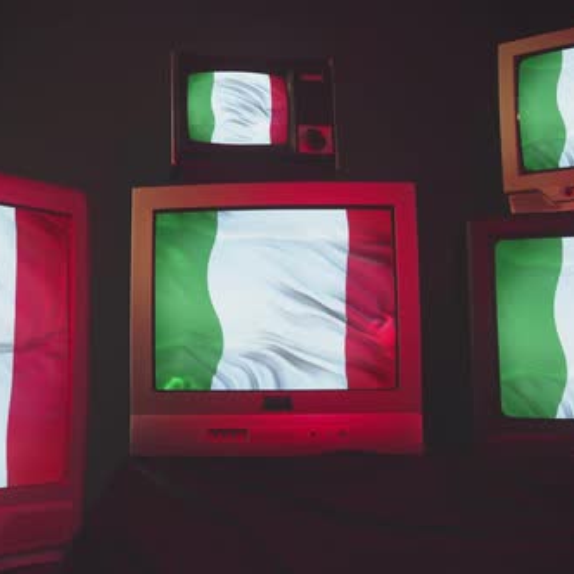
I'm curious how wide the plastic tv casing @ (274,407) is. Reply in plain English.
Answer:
The plastic tv casing @ (274,407) is approximately 48 cm in width.
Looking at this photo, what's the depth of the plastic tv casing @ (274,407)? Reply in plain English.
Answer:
The range from the camera to the plastic tv casing @ (274,407) is 121 cm.
